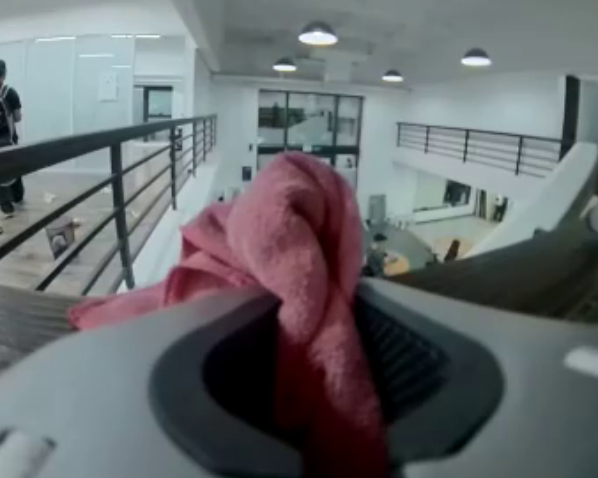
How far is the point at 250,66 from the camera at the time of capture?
5.932 metres

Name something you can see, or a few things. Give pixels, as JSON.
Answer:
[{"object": "cloth", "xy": [306, 250]}]

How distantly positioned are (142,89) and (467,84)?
860.3 centimetres

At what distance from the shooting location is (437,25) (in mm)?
4079

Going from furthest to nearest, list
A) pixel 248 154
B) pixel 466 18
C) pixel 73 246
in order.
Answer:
pixel 248 154 → pixel 466 18 → pixel 73 246

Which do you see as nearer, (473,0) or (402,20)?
(473,0)

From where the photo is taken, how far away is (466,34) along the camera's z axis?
402.6cm

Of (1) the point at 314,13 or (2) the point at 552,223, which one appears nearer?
(2) the point at 552,223

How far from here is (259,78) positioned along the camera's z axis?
5.997 m

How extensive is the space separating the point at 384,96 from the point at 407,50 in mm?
1751

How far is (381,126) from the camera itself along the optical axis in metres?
7.799

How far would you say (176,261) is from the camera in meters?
1.738

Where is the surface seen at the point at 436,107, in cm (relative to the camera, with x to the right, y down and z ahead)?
(381.6, -338.4, 604.9)

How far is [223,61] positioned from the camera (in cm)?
570.9

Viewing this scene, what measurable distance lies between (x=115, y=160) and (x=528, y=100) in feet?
20.744

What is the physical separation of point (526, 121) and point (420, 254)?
169.40 inches

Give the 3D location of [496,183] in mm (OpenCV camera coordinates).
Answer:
(4174, -902, 4755)

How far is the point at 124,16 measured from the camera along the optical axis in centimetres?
290.3
